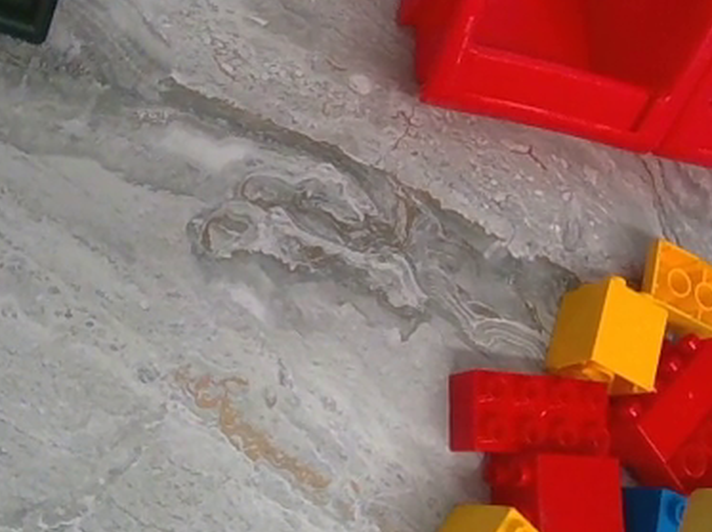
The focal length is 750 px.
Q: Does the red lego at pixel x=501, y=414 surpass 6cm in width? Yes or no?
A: No
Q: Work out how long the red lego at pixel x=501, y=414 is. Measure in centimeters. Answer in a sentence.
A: It comes to about 6.4cm.
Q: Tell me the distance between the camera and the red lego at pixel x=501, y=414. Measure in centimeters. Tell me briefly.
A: Roughly 29.4cm.
